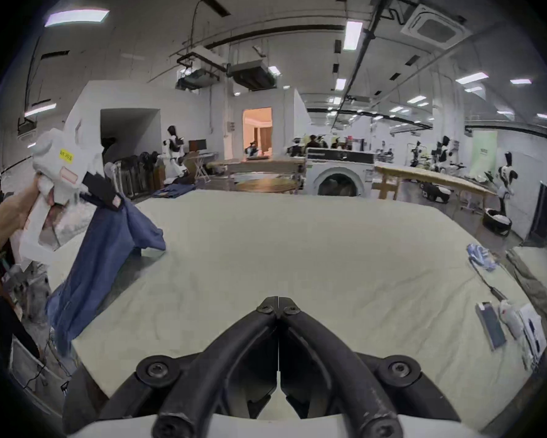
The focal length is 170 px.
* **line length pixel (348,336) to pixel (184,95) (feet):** 21
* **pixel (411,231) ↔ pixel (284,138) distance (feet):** 20
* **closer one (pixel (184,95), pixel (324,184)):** pixel (324,184)
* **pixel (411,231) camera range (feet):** 2
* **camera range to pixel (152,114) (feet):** 12
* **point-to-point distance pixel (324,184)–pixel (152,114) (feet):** 17
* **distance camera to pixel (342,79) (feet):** 15
